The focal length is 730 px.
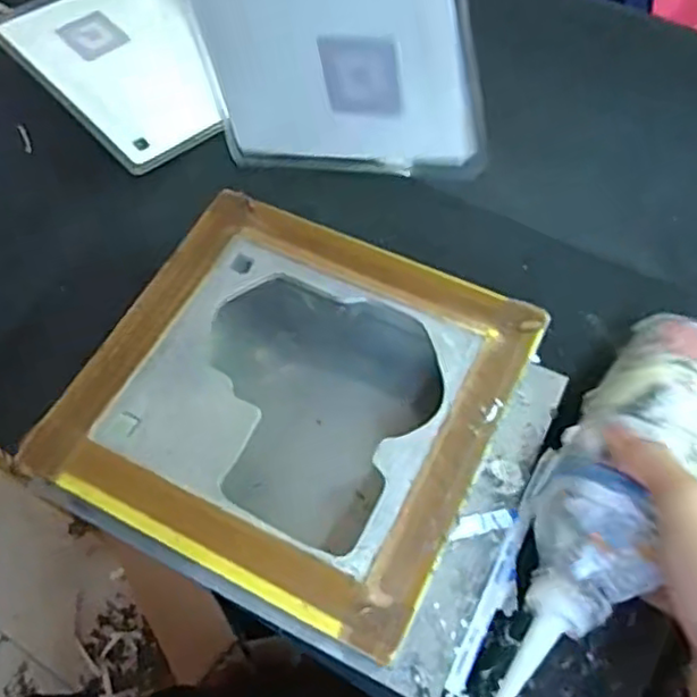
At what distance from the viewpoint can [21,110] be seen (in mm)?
571

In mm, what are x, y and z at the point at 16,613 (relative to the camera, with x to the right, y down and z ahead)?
(-489, 390, 1055)

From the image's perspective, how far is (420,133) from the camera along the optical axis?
1.186ft

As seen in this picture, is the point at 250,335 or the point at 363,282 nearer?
the point at 363,282

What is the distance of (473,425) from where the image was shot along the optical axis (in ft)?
1.190

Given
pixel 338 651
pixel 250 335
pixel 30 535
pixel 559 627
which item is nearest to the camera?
pixel 559 627

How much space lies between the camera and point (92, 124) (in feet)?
1.631

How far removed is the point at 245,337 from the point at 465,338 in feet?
0.482

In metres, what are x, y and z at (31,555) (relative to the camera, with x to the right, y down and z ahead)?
(-0.477, 0.312, 1.079)

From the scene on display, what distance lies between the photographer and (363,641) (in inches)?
12.44

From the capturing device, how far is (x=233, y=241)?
42.7 centimetres

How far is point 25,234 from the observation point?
51.2 cm

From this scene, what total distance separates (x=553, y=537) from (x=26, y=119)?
19.49 inches

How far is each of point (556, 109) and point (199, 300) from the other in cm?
31.0

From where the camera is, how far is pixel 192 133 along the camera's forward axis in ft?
1.689

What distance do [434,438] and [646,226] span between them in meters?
0.236

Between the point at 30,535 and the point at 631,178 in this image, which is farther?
the point at 30,535

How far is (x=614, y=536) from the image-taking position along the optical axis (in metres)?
0.323

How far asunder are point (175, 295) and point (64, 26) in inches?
10.45

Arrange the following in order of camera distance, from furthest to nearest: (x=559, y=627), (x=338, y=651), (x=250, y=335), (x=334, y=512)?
(x=250, y=335) > (x=334, y=512) > (x=338, y=651) > (x=559, y=627)

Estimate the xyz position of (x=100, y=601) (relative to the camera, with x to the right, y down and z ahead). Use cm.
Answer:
(-37.0, 37.6, 107.1)

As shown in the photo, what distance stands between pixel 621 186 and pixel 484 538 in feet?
0.873

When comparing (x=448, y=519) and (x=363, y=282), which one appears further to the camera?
(x=363, y=282)
